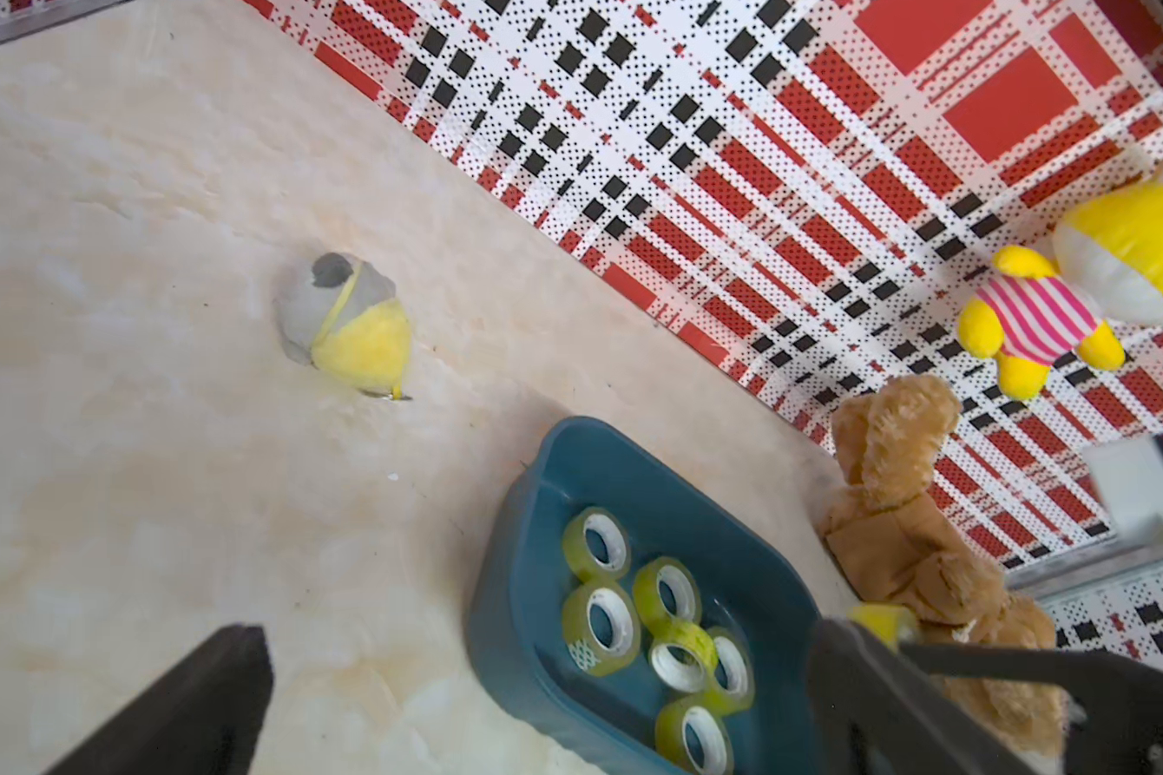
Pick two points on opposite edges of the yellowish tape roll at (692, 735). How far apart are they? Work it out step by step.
Actual span: about 5.3 cm
Edge pixels: (660, 713), (732, 754)
Span in the image = sqrt((732 - 660)^2 + (754 - 713)^2) = 83 px
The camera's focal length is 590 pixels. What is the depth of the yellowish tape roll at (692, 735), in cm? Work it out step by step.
Distance = focal length * actual span / span in the image = 590 * 5.3 / 83 = 37.7 cm
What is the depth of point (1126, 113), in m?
0.479
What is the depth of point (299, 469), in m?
0.317
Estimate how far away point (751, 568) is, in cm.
42.7
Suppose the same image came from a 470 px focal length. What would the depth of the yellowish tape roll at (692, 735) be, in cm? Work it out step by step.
Distance = focal length * actual span / span in the image = 470 * 5.3 / 83 = 30.0 cm
